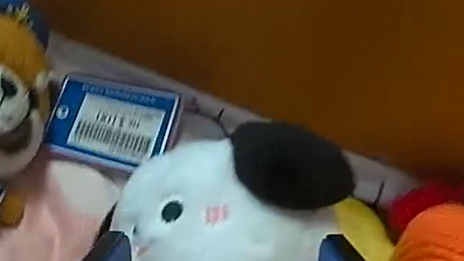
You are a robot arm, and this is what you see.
**Is the black beret narrow enough to fit between fingers that open to 0.6 in? Return JSON.**
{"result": false}

**The black beret stays where it is. Does the orange crochet fruit located at (453, 246) need to be moved left or right to reach it? Return JSON.**
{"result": "left"}

**Toward the orange box located at (277, 3), how far does the black beret located at (291, 166) need to go in each camera direction: left/right, up/down, forward/back? (in inches) Count left and up and forward as positive. Return JSON.**
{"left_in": 0.1, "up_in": 2.1, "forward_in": 1.1}

**The blue price tag: which way does the orange crochet fruit located at (453, 246) have to move to get there, right or left? Return JSON.**
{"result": "left"}

**On screen, is the orange box located at (277, 3) positioned down or up compared with the orange crochet fruit located at (453, 246)? Return JSON.**
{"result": "up"}

**Which side is the brown plush on compared to the orange box located at (277, 3) in the image, right or left? Return JSON.**
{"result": "left"}

**which way does the blue price tag move in the image to get to the orange box located at (277, 3), up or down? Return JSON.**
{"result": "up"}

